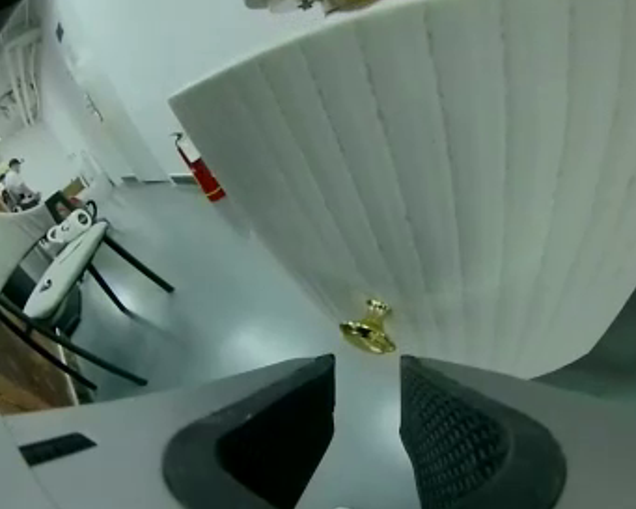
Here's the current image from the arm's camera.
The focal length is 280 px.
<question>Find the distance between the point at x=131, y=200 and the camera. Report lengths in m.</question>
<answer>2.784 m</answer>
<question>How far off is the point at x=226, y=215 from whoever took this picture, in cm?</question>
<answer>159.7 cm</answer>
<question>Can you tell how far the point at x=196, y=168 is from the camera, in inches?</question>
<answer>64.3 in</answer>
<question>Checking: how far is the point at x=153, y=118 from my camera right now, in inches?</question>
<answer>71.4 in</answer>
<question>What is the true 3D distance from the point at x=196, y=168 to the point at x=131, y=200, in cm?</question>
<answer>170.5 cm</answer>
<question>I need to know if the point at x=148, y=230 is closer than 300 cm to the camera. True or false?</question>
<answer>true</answer>
